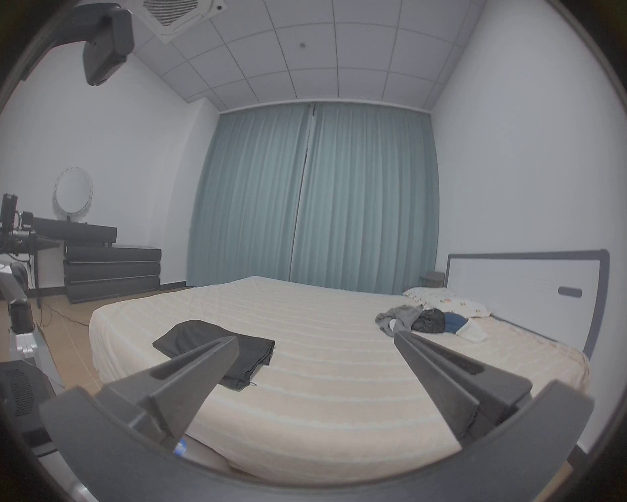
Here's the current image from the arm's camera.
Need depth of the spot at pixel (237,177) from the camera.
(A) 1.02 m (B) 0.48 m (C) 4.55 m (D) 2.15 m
D
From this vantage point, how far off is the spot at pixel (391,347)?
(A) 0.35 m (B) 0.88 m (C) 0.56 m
C
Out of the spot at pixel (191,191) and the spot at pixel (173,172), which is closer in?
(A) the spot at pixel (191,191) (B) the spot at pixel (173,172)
B
